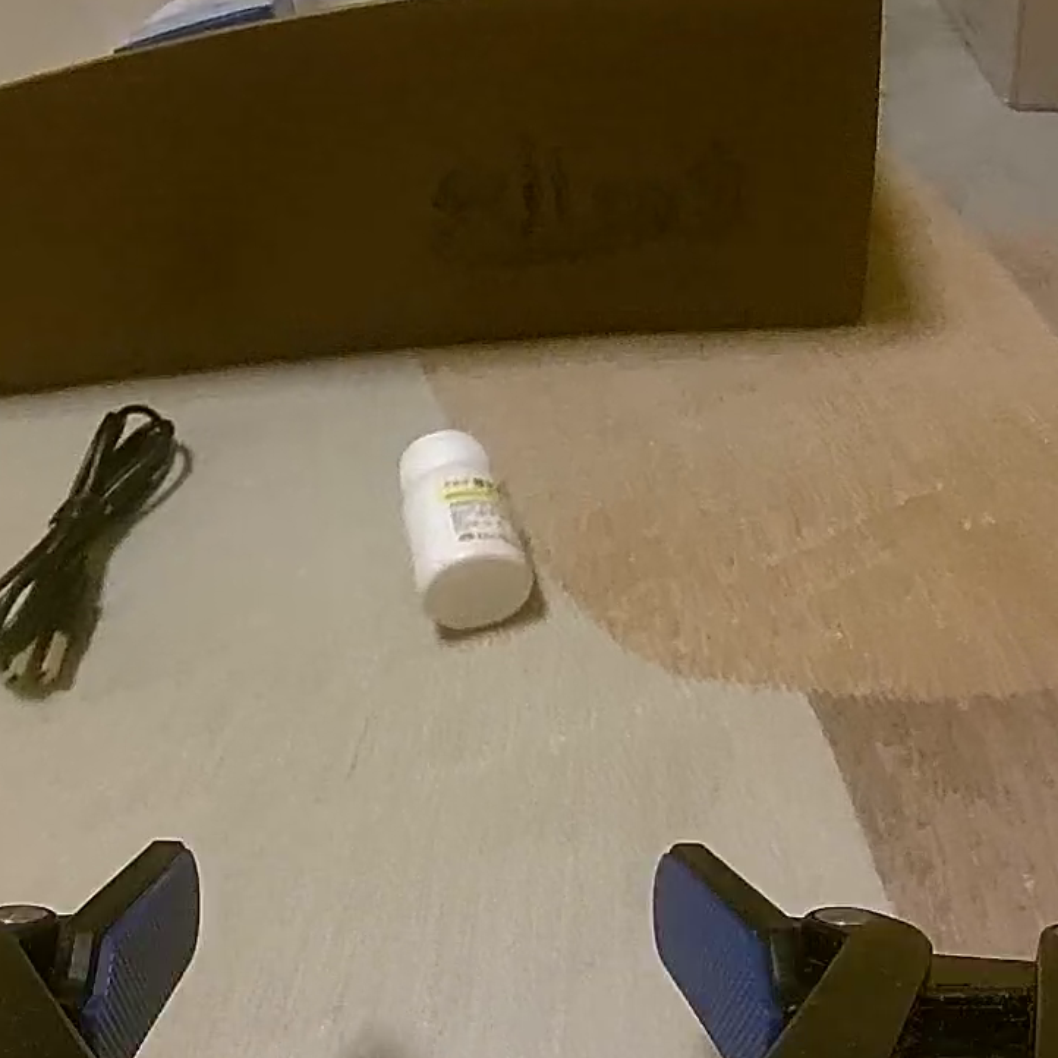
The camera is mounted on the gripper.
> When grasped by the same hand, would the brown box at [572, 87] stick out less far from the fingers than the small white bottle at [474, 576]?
No
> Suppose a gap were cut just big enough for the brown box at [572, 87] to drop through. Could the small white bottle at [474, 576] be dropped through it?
Yes
